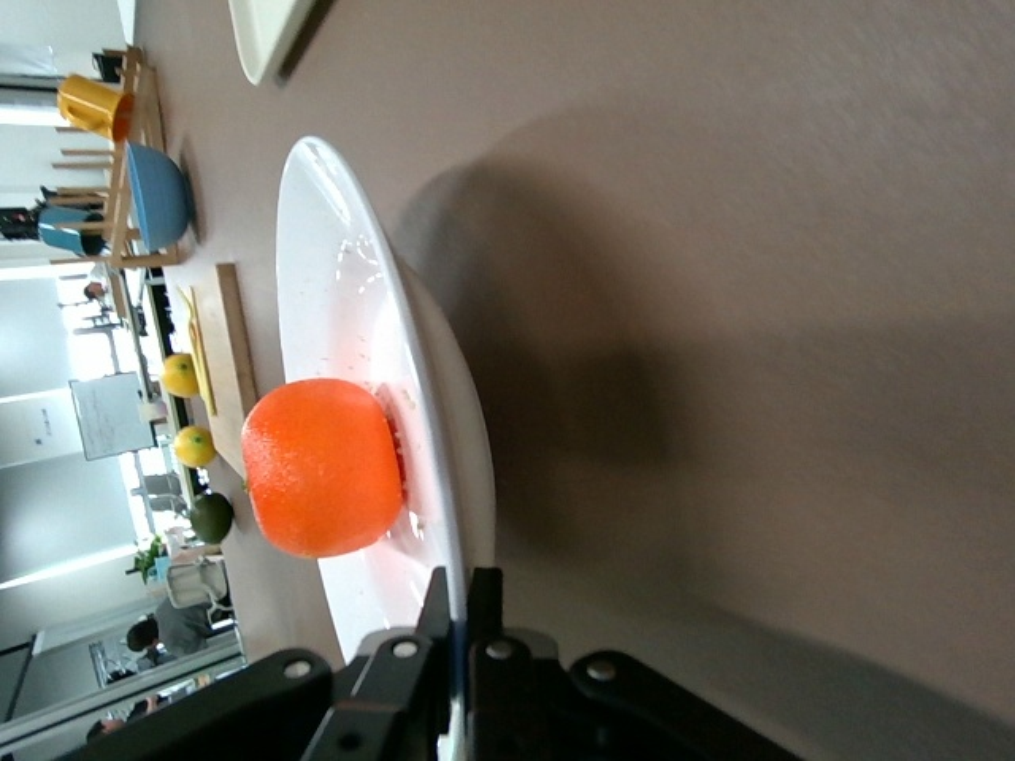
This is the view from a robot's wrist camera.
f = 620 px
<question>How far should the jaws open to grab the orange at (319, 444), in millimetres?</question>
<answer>54 mm</answer>
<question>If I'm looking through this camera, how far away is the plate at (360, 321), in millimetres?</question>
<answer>Maybe 251 mm.</answer>
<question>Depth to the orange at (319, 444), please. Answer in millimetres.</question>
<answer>Close to 218 mm.</answer>
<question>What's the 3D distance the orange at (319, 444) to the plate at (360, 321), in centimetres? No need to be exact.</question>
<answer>Estimated: 6 cm.</answer>
